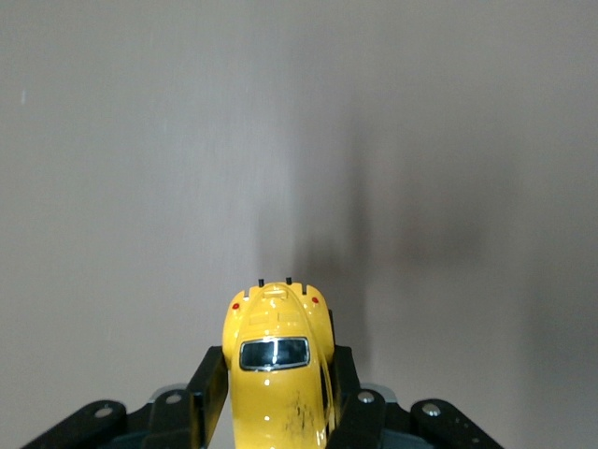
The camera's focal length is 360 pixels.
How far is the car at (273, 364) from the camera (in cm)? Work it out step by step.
True span ≈ 4.0 cm
Endpoints: (228, 367), (330, 362)
Apparent span = sqrt((330 - 228)^2 + (367 - 362)^2) = 102 px
Depth = focal length * true span / apparent span = 360 * 4.0 / 102 = 14.1 cm
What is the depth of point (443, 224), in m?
0.232
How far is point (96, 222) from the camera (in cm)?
24.1
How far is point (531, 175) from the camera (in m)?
0.227
